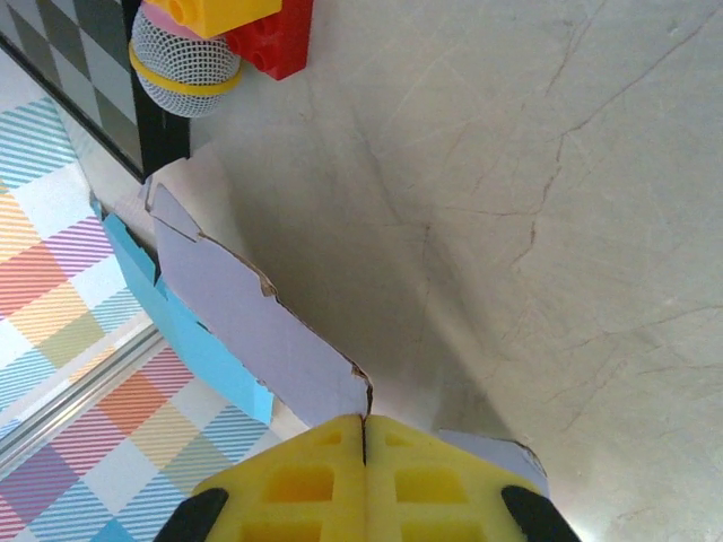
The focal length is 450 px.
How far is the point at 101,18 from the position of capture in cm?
22.1

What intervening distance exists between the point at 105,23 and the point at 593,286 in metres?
0.263

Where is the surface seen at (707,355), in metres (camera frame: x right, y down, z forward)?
(0.137, 0.032, 0.171)

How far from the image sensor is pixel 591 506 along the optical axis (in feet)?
0.937

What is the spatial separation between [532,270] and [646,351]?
58 millimetres

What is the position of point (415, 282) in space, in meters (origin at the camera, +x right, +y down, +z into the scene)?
(0.034, 0.006, 0.259)

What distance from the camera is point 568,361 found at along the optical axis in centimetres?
22.0

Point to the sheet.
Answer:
(254, 328)

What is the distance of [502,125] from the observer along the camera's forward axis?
167 mm

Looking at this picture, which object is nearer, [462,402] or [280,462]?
[280,462]

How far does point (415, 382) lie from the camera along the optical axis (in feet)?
1.094

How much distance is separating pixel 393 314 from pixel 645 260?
0.158 meters

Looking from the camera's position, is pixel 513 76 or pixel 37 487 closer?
pixel 513 76

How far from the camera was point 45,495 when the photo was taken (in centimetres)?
70.4

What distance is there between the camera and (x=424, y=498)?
73 mm

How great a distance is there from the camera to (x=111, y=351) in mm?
812

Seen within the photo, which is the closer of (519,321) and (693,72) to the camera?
(693,72)

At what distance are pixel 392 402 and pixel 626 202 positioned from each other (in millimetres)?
270
